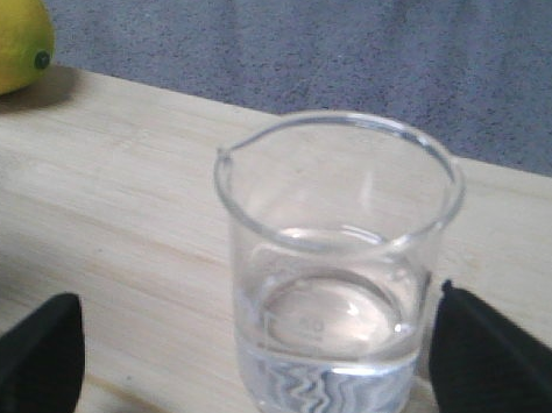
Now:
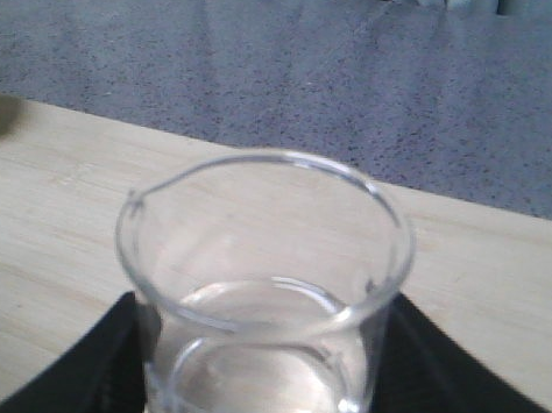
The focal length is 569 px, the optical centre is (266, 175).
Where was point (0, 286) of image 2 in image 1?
[80, 234]
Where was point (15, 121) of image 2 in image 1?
[73, 90]
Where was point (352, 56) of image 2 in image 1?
[381, 30]
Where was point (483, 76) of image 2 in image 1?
[509, 49]
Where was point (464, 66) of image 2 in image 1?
[490, 40]
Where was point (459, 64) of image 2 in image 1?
[485, 38]
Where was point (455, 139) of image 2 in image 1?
[483, 109]
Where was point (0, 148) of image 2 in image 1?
[62, 114]
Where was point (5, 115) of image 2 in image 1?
[63, 84]
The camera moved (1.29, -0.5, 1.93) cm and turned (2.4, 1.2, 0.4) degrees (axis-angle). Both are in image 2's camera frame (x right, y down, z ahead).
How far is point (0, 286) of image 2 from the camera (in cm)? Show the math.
In image 1: (80, 234)
Lens distortion: small
Without the rotation = (80, 234) rotated by (-2.4, -1.2, -0.4) degrees = (66, 260)
Disparity in x = 66 - 0 = 66 px
Pixels from centre = 66 - 266 = -200 px
Depth = (focal length × move right - pixels from centre × move ahead) / disparity = (569 × 1.29 - (-200) × 1.93) / 66 = (734.01 - (-386)) / 66 = 1120.01 / 66 = 17.0 cm
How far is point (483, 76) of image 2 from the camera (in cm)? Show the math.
In image 1: (509, 49)
Lens distortion: small
Without the rotation = (509, 49) rotated by (-2.4, -1.2, -0.4) degrees = (492, 73)
Disparity in x = 492 - 483 = 9 px, too small to triangulate
Depth by eye ≈ 35.6 cm
